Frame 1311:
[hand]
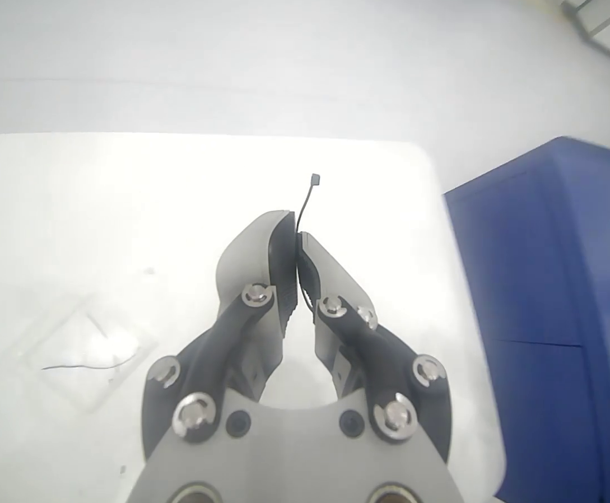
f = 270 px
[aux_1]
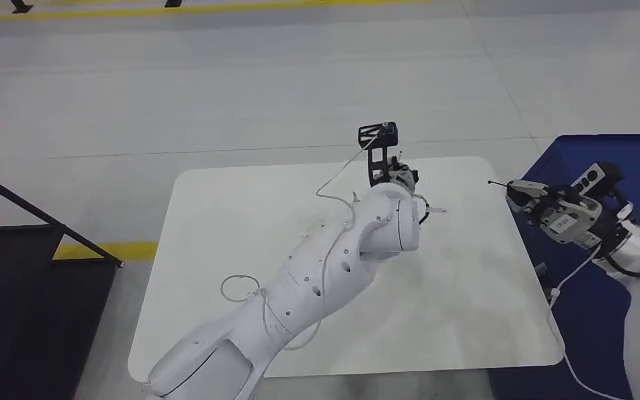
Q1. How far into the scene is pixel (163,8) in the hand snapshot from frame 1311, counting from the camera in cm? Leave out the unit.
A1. 112.9

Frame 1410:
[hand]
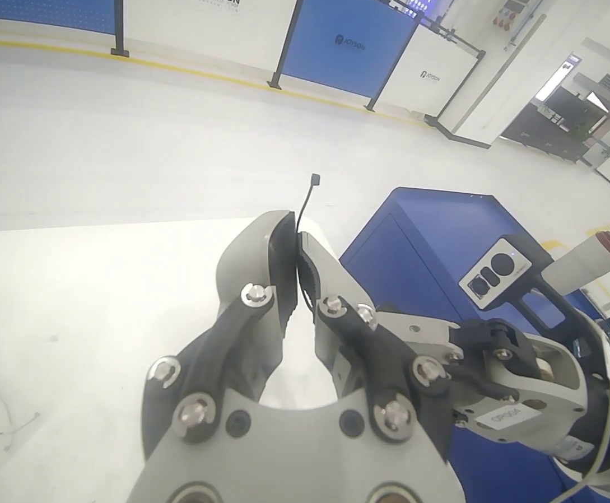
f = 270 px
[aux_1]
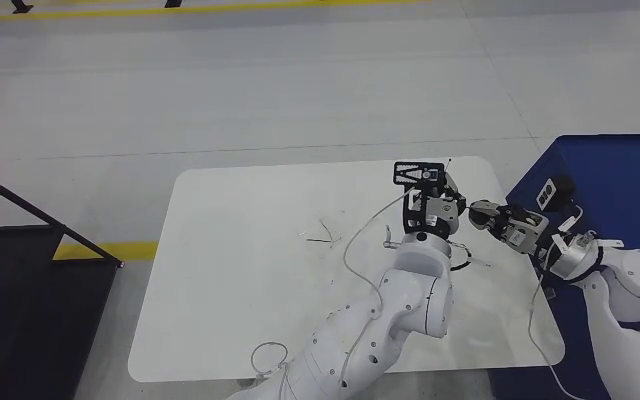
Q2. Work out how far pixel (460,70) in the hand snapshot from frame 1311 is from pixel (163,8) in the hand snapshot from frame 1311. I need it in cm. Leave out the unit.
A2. 184.2

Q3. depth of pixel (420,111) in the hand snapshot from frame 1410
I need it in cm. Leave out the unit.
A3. 389.0

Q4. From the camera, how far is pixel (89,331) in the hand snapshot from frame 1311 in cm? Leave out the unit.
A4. 28.1

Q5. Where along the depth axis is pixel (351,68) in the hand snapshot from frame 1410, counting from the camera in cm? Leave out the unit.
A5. 299.0

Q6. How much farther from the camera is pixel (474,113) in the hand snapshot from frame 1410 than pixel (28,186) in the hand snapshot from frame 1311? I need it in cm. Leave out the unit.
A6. 353.3

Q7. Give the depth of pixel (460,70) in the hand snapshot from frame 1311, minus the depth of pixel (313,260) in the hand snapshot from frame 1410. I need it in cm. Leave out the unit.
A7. 162.8

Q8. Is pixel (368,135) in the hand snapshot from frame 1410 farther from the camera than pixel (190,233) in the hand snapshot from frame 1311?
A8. Yes.

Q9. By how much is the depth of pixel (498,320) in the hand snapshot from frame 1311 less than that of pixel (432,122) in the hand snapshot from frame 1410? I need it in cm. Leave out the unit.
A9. 362.3

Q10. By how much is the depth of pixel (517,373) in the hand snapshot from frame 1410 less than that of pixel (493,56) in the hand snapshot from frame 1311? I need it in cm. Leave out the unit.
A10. 178.5

